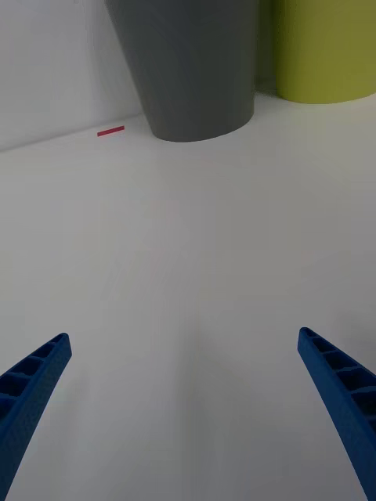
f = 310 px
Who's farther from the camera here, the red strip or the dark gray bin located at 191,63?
the red strip
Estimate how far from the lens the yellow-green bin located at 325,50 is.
38.4 centimeters
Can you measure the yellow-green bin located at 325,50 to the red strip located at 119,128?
31.4 centimeters
